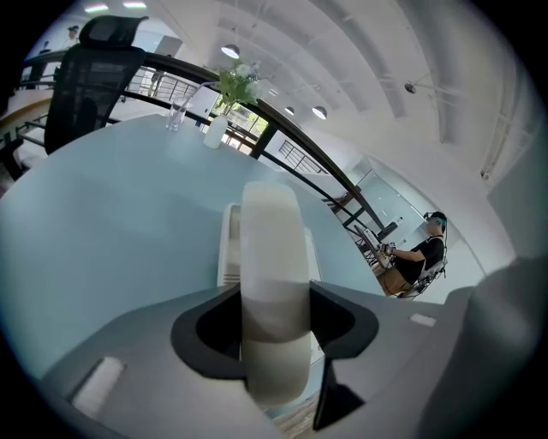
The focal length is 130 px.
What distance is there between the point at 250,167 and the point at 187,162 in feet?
0.871

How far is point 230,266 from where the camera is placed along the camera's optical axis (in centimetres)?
11.3

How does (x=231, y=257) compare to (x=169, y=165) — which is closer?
(x=231, y=257)

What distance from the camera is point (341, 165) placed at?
12.340 feet

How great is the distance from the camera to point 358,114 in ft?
10.799

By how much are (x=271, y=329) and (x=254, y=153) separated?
0.801 meters

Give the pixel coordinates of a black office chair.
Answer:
[94, 73]

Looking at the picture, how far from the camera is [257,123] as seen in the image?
5.160m

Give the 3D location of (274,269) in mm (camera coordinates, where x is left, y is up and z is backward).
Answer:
(-1, -30, -74)

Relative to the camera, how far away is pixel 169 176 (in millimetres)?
208

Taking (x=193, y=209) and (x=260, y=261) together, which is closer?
(x=260, y=261)

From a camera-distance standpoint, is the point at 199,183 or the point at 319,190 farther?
the point at 319,190

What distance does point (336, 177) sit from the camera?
37.88 inches

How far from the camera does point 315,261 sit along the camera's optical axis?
19.7 centimetres

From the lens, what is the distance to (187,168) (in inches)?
10.12

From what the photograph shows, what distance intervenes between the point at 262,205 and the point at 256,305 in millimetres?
66

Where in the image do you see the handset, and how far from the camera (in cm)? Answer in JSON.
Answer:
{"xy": [274, 274], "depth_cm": 7.3}

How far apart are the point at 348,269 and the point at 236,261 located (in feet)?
1.441

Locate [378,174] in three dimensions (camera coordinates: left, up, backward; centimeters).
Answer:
(-362.0, 150.5, -357.3)
